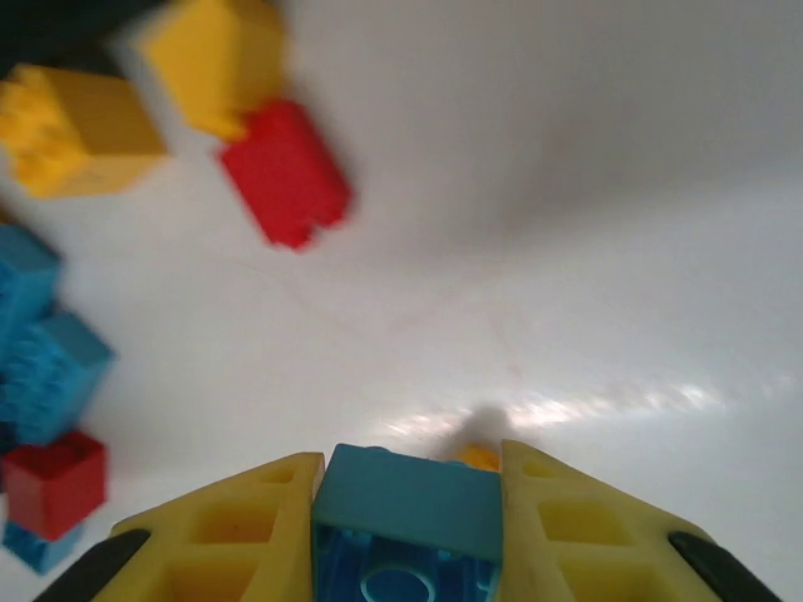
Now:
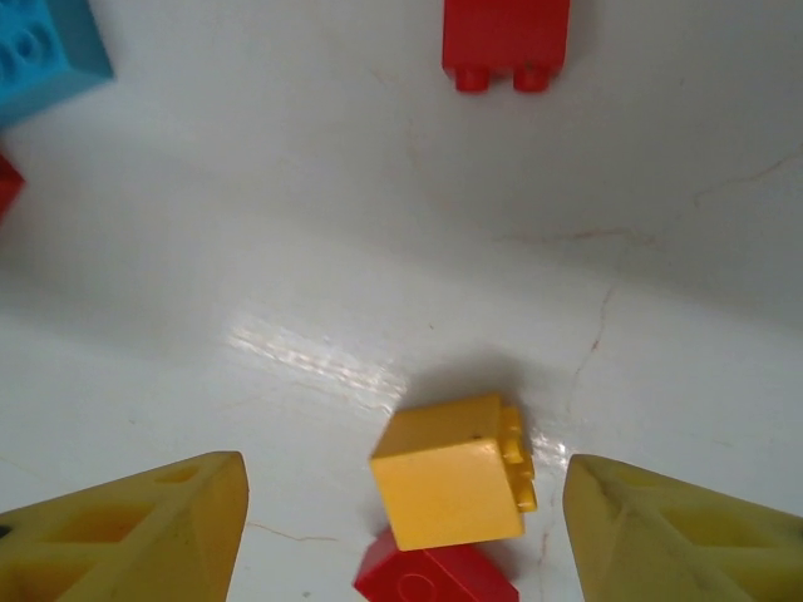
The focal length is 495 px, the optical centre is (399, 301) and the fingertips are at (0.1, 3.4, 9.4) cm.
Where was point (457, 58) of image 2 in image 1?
[279, 233]
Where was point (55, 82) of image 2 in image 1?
[83, 383]
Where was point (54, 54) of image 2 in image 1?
[71, 368]
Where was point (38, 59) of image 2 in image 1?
[65, 377]
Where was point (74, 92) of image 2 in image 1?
[99, 379]
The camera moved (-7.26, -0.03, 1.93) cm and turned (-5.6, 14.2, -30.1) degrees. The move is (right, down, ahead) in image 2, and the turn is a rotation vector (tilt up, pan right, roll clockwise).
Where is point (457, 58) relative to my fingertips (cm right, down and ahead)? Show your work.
Same point in image 1: (279, 233)
Lens distortion: small
With the camera's turn undone = (279, 233) rotated by (5.6, -14.2, 30.1) degrees = (211, 86)
Parallax in x = 211 - 457 = -246 px
Pixels from centre = 211 - 399 = -188 px
Depth = (focal length × move right - pixels from centre × move ahead) / parallax = (495 × (-7.26) - (-188) × 1.93) / (-246) = (-3593.7 - (-362.84)) / (-246) = -3230.86 / (-246) = 13.1 cm
Right of the camera = (x - centre x) × depth / focal length = (457 - 399) × 13.1 / 495 = 1.5 cm
Down from the camera = (y - centre y) × depth / focal length = (58 - 301) × 13.1 / 495 = -6.4 cm
From the fingertips = (right, down, depth) - fingertips = (1.5, -6.4, 13.1) - (0.1, 3.4, 9.4) = (1.4, -9.8, 3.7) cm
Would the fingertips close on that exact spot? no
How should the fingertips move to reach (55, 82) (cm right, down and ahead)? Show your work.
Same point in image 1: (83, 383)
Lens distortion: small
With the camera's turn undone = (83, 383) rotated by (5.6, -14.2, 30.1) degrees = (-109, 103)
Parallax in x = -109 - 55 = -164 px
Pixels from centre = -109 - 399 = -508 px
Depth = (focal length × move right - pixels from centre × move ahead) / parallax = (495 × (-7.26) - (-508) × 1.93) / (-164) = (-3593.7 - (-980.44)) / (-164) = -2613.26 / (-164) = 15.9 cm
Right of the camera ≈ -11.2 cm
Down from the camera ≈ -7.1 cm
From the fingertips = (right, down, depth) - fingertips = (-11.2, -7.1, 15.9) - (0.1, 3.4, 9.4) = (-11.3, -10.5, 6.5) cm
Would the fingertips close on that exact spot? no
